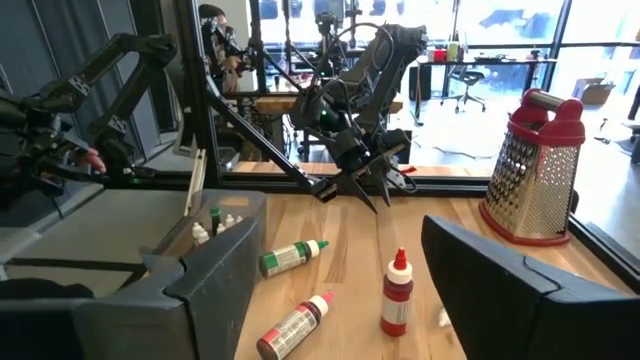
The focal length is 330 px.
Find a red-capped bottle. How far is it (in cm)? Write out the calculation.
Position in the image: (398, 278)
Endpoints: (383, 289), (410, 294)
Size in pixels = sqrt((410 - 383)^2 + (294 - 289)^2) = 27 px
Real size ≈ 3.0 cm
Distance from the camera = focal length * real size / size in pixels = 330 * 3.0 / 27 = 36.7 cm
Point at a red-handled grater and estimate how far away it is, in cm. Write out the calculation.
Position in the image: (525, 205)
Endpoints: (521, 243), (545, 93)
Size in pixels = sqrt((545 - 521)^2 + (243 - 93)^2) = 152 px
Real size ≈ 25.3 cm
Distance from the camera = focal length * real size / size in pixels = 330 * 25.3 / 152 = 54.9 cm
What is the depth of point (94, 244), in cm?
198.6
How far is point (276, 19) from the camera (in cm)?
328.8
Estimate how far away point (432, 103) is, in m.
4.37
